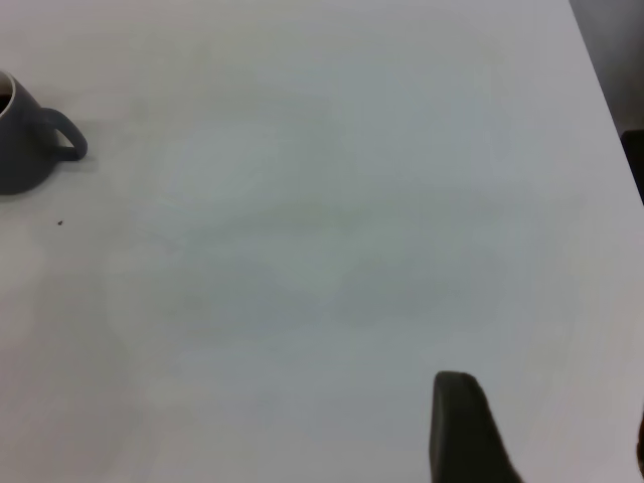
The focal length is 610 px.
the cup seen at (25, 151) distance to camera: 55.0 centimetres
farther one between the point at (206, 74) and the point at (72, 337): The point at (206, 74)
the point at (192, 264) camera distance: 54.1 centimetres
lens-to-point at (367, 214) distance: 56.4 centimetres
d(the cup seen at (25, 151), the point at (544, 116)): 49.4 centimetres
